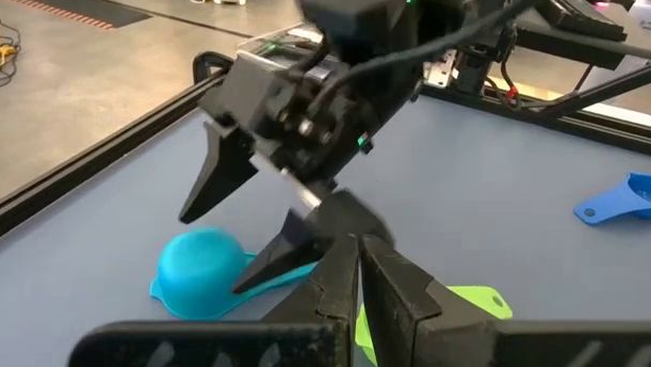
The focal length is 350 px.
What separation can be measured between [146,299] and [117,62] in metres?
2.690

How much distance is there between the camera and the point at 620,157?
52.5 cm

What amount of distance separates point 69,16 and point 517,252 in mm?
3827

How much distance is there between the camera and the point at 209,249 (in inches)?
10.51

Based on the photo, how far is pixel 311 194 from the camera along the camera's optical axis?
0.771 feet

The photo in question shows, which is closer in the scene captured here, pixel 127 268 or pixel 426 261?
pixel 127 268

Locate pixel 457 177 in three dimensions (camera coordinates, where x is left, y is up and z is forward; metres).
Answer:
(-0.169, 0.007, 0.441)

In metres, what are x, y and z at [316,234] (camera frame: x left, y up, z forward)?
(0.005, -0.030, 0.202)

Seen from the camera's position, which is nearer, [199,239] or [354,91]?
[354,91]

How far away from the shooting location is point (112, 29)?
2.852 m

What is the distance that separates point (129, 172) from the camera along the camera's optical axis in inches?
15.04

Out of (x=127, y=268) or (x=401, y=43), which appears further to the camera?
(x=127, y=268)

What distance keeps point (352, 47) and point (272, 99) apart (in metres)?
0.055

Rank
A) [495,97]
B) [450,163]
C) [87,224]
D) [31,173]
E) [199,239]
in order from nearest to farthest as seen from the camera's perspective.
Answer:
[199,239] → [87,224] → [450,163] → [495,97] → [31,173]

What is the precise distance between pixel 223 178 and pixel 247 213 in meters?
0.083

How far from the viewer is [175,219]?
338 mm

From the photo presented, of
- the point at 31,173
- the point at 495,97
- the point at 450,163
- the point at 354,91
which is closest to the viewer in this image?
the point at 354,91

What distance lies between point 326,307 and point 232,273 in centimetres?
21.9

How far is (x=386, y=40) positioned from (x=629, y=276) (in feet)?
1.183

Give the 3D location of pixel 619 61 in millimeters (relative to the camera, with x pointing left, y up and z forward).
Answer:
(-689, 286, 800)

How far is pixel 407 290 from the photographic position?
0.068m

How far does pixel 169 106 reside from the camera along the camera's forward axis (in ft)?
1.540

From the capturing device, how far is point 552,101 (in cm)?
55.9
